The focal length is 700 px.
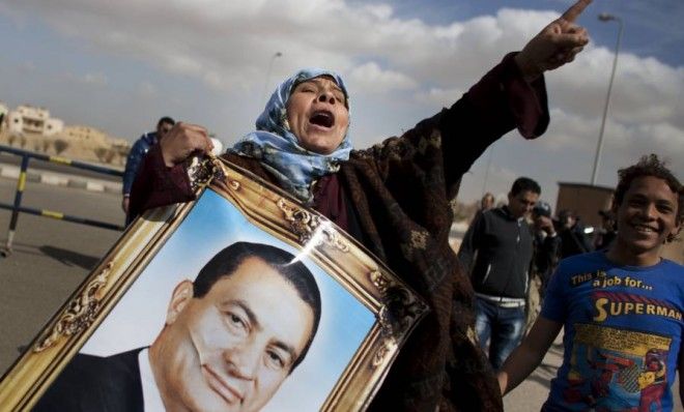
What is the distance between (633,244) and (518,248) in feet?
9.06

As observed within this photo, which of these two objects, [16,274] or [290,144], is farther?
[16,274]

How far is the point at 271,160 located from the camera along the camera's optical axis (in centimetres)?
201

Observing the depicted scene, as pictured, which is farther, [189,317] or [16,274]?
[16,274]

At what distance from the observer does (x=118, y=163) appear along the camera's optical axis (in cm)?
6725

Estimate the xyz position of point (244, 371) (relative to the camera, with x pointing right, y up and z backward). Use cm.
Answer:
(-23, -38, -163)

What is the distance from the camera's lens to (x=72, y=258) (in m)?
8.14

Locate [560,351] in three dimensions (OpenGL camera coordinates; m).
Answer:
(2.65, -1.77, -8.51)

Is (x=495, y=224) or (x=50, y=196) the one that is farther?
(x=50, y=196)

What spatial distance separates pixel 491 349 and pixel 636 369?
2780mm

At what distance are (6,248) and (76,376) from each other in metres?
6.75

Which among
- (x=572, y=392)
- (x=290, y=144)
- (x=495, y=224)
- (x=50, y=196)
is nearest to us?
(x=290, y=144)

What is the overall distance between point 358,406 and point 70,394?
65 cm

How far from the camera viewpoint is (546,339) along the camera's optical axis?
2.68 metres

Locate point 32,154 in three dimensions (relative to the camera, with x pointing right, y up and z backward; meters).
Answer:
(-3.19, 0.53, -7.24)

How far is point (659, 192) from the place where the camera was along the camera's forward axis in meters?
2.52

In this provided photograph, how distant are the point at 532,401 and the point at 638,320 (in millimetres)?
3623

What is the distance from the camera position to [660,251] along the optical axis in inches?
103

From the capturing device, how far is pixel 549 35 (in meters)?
1.77

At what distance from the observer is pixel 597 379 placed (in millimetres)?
2400

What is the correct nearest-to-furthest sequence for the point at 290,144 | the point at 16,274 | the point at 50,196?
the point at 290,144 → the point at 16,274 → the point at 50,196

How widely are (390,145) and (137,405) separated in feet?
3.24

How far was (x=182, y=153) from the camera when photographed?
6.10ft
